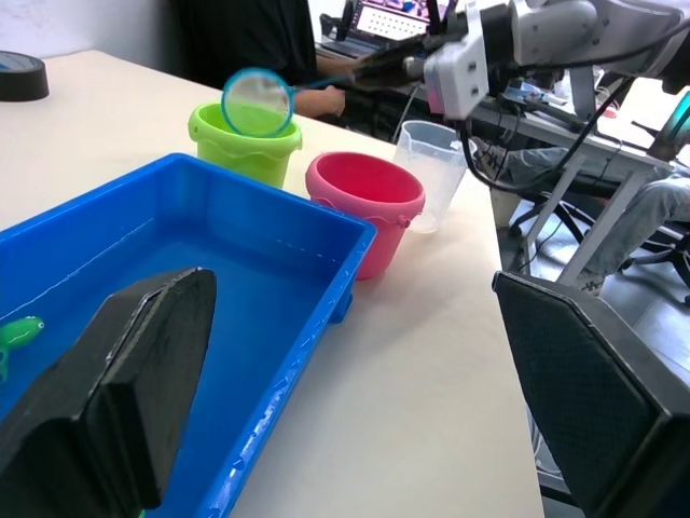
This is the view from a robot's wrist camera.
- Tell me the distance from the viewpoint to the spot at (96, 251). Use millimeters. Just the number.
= 281
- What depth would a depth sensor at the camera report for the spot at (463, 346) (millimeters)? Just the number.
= 336
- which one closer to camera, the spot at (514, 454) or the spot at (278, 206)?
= spot at (514, 454)
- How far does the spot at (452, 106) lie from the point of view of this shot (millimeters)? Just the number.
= 306
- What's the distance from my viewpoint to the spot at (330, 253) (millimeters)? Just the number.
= 332
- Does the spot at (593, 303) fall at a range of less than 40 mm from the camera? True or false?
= False
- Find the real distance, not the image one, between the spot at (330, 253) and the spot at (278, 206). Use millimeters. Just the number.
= 54
